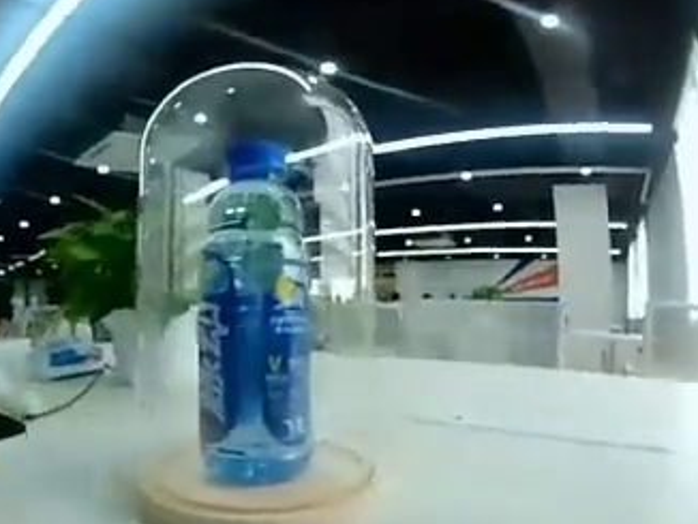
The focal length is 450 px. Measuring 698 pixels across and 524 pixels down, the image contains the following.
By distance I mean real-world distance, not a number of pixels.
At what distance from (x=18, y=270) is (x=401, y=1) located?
4658 millimetres

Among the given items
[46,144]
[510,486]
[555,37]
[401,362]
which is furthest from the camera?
[46,144]

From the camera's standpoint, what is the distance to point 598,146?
166.08 inches

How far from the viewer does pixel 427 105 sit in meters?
3.739

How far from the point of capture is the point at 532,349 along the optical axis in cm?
106.5

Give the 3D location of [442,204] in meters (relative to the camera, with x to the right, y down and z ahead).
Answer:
(1.116, -0.722, 5.381)

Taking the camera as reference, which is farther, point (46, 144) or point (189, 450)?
point (46, 144)

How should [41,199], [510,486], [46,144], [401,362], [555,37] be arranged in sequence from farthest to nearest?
[41,199] > [46,144] > [555,37] > [401,362] > [510,486]

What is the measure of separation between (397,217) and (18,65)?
4246 mm

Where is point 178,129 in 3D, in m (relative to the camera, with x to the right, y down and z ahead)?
(-0.105, -0.091, 0.273)

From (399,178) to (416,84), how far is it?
169.5 cm

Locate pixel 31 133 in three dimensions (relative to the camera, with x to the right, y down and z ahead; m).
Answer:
(-2.723, -1.352, 3.257)

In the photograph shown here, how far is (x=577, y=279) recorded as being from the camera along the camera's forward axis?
4.801 metres

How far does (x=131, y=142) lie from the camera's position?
3.671m

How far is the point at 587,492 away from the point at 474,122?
13.412ft

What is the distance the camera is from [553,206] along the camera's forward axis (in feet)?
17.231

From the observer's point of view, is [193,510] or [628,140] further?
[628,140]

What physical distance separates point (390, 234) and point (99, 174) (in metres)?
3.331

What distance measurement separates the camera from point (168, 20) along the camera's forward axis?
2540mm

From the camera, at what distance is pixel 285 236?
264mm

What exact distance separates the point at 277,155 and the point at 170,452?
0.223 m

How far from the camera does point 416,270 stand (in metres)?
5.417

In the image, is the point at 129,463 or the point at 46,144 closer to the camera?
the point at 129,463
